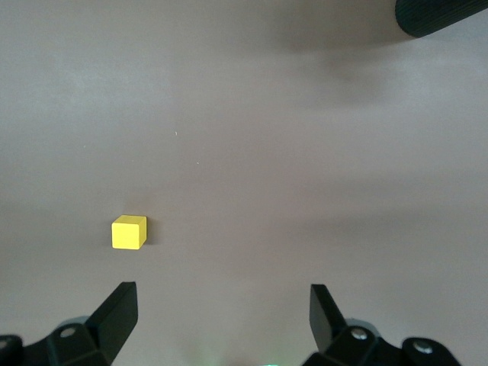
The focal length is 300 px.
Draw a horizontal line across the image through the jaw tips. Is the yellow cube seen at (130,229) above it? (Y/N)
Y.
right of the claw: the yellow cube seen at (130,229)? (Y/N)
N.
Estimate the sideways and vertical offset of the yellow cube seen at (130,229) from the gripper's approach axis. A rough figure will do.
0.19 meters to the left, 0.06 meters down.
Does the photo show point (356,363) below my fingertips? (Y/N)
Y.
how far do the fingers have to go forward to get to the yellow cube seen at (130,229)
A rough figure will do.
Approximately 0.36 meters.
